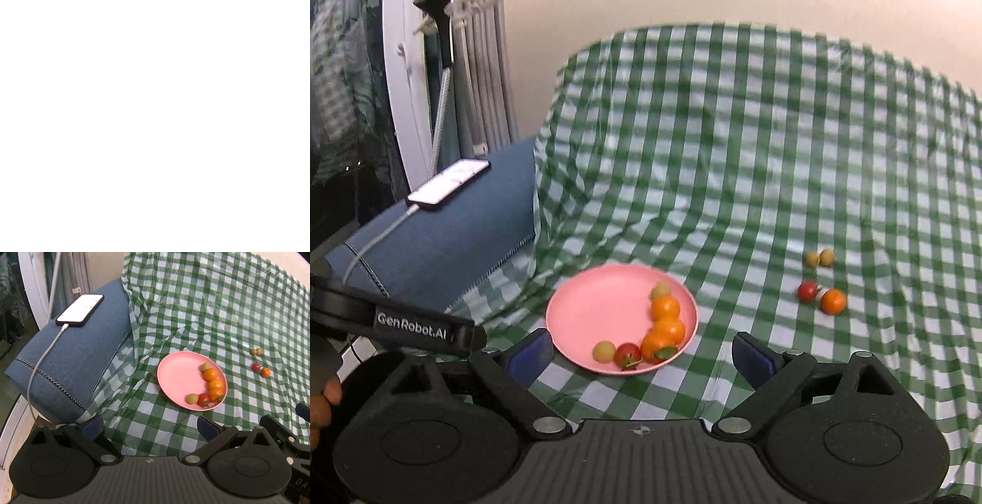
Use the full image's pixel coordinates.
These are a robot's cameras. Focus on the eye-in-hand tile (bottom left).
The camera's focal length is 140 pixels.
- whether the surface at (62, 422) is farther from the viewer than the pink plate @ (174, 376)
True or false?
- false
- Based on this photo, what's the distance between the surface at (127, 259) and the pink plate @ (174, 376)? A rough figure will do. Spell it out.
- twenty-one inches
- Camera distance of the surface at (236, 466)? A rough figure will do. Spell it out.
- two inches
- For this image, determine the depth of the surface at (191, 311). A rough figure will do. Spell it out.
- twenty-two inches
